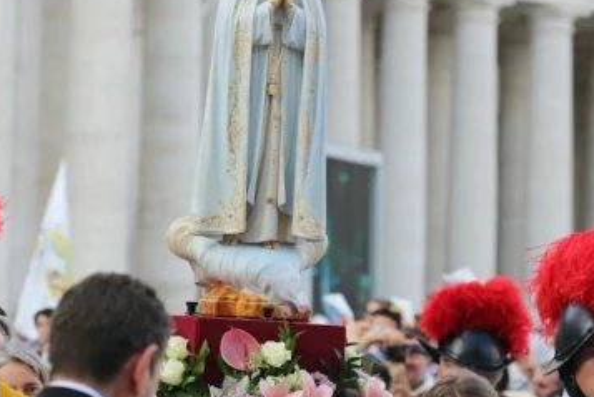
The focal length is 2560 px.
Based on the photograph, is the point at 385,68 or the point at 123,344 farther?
the point at 385,68

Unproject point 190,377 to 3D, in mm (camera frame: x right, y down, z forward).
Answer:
(-632, 1067, 15189)

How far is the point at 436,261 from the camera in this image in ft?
257

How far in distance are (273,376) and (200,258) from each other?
1.84 metres

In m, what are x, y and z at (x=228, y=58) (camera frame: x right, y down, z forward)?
(-0.45, -0.93, 17.04)

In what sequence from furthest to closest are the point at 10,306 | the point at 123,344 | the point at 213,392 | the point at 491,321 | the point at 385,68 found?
the point at 385,68 > the point at 10,306 > the point at 491,321 > the point at 213,392 > the point at 123,344

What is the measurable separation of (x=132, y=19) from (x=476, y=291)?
36660 millimetres

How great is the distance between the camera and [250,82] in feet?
55.9

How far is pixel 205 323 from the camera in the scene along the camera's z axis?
51.1 feet

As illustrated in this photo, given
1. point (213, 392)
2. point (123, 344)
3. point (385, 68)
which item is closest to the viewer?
point (123, 344)

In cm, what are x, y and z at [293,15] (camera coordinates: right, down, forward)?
(-2, -122, 1706)

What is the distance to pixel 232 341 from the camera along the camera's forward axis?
15431mm

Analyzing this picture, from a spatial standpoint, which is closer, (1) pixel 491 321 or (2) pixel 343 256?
(1) pixel 491 321

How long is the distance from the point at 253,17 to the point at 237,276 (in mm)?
1769

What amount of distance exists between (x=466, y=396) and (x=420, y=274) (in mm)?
56917

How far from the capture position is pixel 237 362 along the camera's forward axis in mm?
15323

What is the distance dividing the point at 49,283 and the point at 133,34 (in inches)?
642

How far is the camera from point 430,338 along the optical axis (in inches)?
739

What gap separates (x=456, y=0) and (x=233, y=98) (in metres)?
58.1

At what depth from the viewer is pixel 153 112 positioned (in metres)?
55.3

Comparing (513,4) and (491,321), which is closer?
(491,321)

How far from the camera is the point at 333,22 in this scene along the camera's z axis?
67.8m

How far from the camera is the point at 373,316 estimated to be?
112ft
